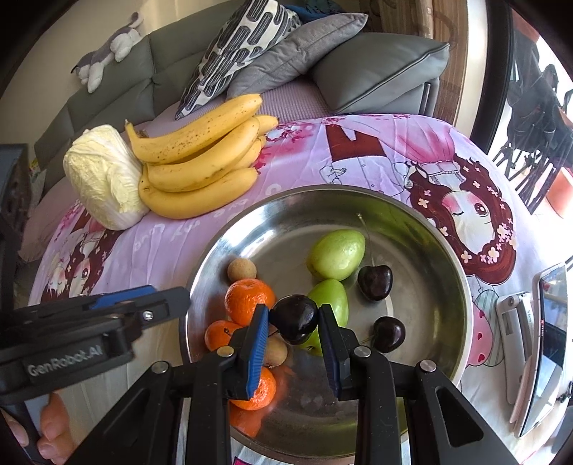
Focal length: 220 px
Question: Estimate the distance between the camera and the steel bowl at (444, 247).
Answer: approx. 15.2 centimetres

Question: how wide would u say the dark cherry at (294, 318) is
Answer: approx. 2.6 centimetres

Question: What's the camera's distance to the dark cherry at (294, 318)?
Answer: approx. 11.7 centimetres

